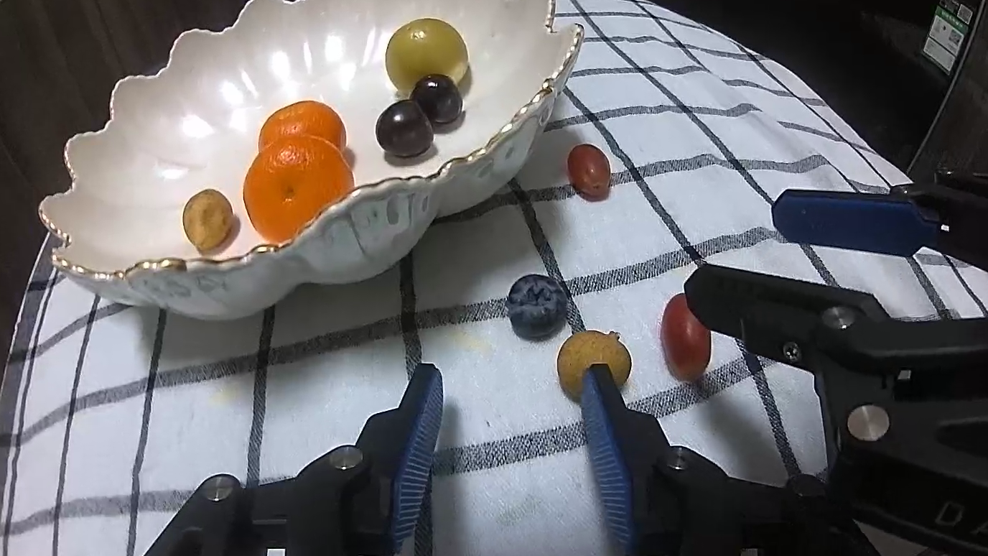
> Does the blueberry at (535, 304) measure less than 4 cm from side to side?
yes
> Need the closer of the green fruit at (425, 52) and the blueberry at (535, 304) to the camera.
blueberry
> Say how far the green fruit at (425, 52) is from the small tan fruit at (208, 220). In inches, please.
5.5
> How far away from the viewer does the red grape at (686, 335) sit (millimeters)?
136
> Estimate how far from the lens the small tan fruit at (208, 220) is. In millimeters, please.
163
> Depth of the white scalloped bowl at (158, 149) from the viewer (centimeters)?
20.3
